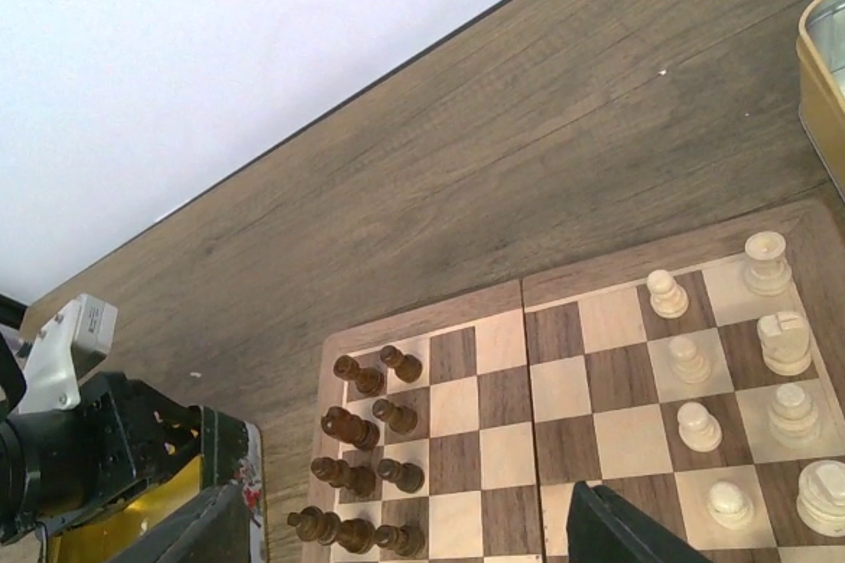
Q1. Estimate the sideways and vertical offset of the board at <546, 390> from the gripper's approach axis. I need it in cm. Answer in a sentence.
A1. The alignment correction needed for the board at <546, 390> in the end effector's frame is 7.1 cm right and 8.0 cm down.

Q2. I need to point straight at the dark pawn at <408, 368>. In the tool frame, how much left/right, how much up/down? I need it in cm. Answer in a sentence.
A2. Aligning the claw with the dark pawn at <408, 368> in the gripper's frame takes 0.2 cm right and 9.2 cm down.

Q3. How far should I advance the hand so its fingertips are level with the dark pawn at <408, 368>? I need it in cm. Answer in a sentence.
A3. Moving straight along its axis, the tool tip reaches the level of the dark pawn at <408, 368> after 20.9 cm.

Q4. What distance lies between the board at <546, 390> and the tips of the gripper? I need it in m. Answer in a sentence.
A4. The Euclidean distance from the gripper fingertips to the board at <546, 390> is 0.199 m.

